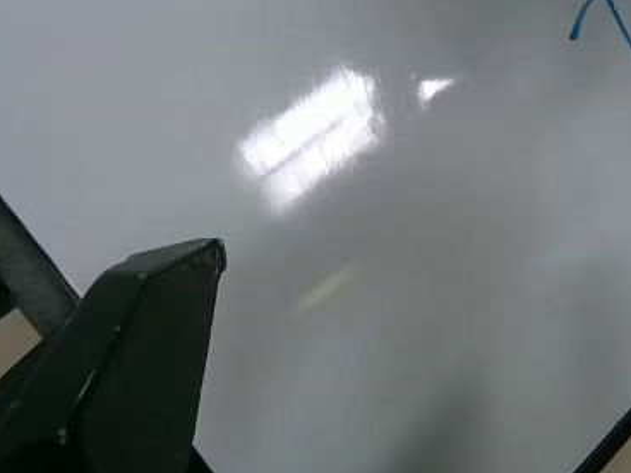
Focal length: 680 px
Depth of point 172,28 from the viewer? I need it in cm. I'd estimate 14.1 cm.
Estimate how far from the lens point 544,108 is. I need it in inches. I'd estimate 6.2 in.
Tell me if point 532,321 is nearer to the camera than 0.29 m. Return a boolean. True
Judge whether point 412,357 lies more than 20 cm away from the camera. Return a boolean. False
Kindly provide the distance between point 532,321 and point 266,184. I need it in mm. My estimate is 65 mm.
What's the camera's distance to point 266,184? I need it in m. That's 0.140 m.
